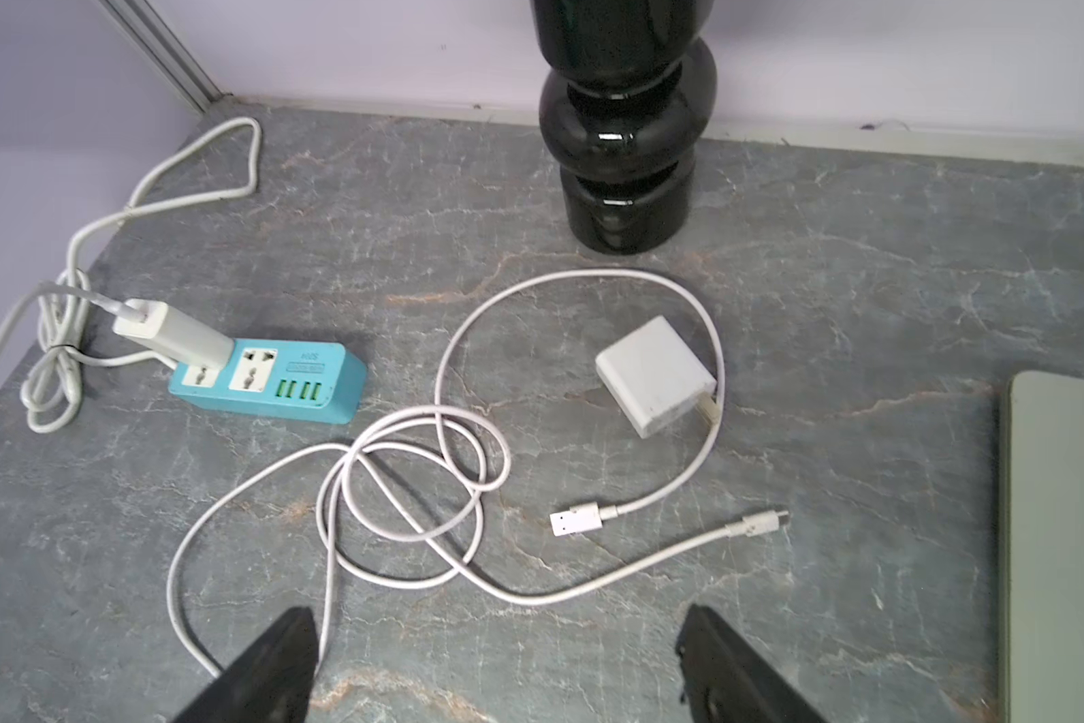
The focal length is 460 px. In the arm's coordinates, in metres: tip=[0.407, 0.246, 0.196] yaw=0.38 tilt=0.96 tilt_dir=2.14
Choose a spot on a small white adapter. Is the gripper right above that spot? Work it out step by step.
Small white adapter: at (656, 377)
Going straight down, the gripper lands at: (580, 633)
Gap right in the image ≈ 0.056 m
Gap up in the image ≈ 0.122 m
Image right, in the arm's axes = (cos(yaw), sin(yaw)) = (cos(0.38), sin(0.38)) = (0.929, 0.371)
Image up, in the arm's axes = (-sin(yaw), cos(yaw)) = (-0.371, 0.929)
Move = gap right × image right + gap up × image up = 0.056 × (0.929, 0.371) + 0.122 × (-0.371, 0.929) = (0.007, 0.134) m
New position = tip + move = (0.407, 0.246) + (0.007, 0.134) = (0.414, 0.380) m
Distance to move = √(0.007² + 0.134²) = 0.134 m
Lined up (within 0.02 m)? 0.134 ≥ 0.02, so no
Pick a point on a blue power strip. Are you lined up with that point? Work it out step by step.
Blue power strip: at (293, 380)
Going straight down, the gripper lands at: (580, 633)
Gap right in the image ≈ -0.191 m
Gap up in the image ≈ 0.151 m
Image right, in the arm's axes = (cos(yaw), sin(yaw)) = (cos(0.38), sin(0.38)) = (0.929, 0.371)
Image up, in the arm's axes = (-sin(yaw), cos(yaw)) = (-0.371, 0.929)
Move = gap right × image right + gap up × image up = -0.191 × (0.929, 0.371) + 0.151 × (-0.371, 0.929) = (-0.233, 0.069) m
New position = tip + move = (0.407, 0.246) + (-0.233, 0.069) = (0.174, 0.315) m
Distance to move = √((-0.233)² + 0.069²) = 0.243 m
Lined up (within 0.02 m)? 0.243 ≥ 0.02, so no
